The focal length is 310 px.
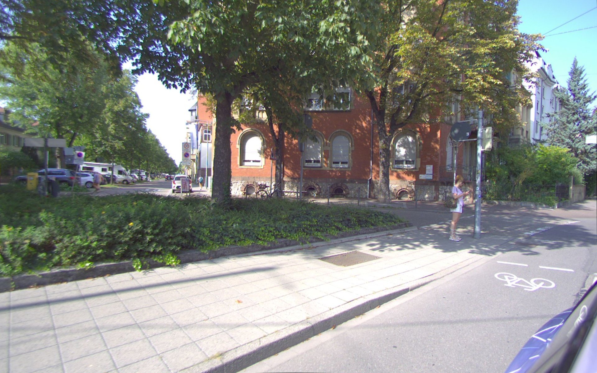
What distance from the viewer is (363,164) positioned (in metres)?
21.9

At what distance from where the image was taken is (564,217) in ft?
44.7

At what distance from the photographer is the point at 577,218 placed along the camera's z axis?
44.2 feet

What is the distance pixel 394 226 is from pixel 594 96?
3228cm

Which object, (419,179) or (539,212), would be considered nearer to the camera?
(539,212)

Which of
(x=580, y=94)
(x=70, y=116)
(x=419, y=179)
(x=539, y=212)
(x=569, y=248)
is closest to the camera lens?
(x=569, y=248)

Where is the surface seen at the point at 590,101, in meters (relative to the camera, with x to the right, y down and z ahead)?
(26.59, -7.01, 27.68)

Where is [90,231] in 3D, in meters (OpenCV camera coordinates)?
(-2.80, 0.64, 4.24)

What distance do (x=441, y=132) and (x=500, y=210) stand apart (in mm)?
6563

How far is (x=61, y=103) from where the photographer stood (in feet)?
112

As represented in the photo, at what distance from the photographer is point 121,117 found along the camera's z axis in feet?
114

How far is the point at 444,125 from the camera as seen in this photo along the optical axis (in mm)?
20520

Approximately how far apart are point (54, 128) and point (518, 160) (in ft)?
154

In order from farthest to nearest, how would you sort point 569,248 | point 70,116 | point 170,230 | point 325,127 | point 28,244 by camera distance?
point 70,116
point 325,127
point 569,248
point 170,230
point 28,244

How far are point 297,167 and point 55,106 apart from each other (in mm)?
28785

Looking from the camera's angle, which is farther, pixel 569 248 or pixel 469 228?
pixel 469 228

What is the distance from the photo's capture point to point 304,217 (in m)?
7.20

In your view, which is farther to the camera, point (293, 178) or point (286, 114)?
point (293, 178)

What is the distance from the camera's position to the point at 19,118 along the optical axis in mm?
33165

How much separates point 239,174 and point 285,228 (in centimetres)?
1659

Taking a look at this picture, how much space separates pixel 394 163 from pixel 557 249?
14369 mm

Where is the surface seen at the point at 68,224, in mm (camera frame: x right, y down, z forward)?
(-3174, 560, 4330)

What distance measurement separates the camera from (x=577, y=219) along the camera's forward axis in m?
13.0
